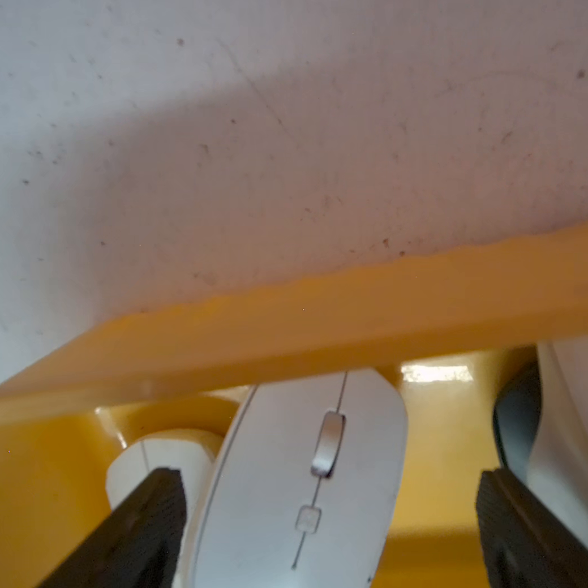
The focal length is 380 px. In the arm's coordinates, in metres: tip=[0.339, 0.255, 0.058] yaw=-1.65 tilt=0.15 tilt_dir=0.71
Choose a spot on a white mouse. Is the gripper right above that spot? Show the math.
White mouse: pixel (297, 505)
Where the gripper would land: (354, 435)
Offset right in the image ≈ -0.014 m
Offset up in the image ≈ -0.012 m
Image right, in the arm's axes = (cos(yaw), sin(yaw)) = (cos(-1.65), sin(-1.65)) = (-0.079, -0.997)
Image up, in the arm's axes = (-sin(yaw), cos(yaw)) = (0.997, -0.079)
Move = offset right * image right + offset up * image up = -0.014 * (-0.079, -0.997) + (-0.012) * (0.997, -0.079) = (-0.011, 0.015) m
New position = tip + move = (0.339, 0.255) + (-0.011, 0.015) = (0.328, 0.270) m
Distance to move = sqrt((-0.011)^2 + 0.015^2) = 0.019 m
Lined up (within 0.02 m)? 0.019 < 0.02, so yes
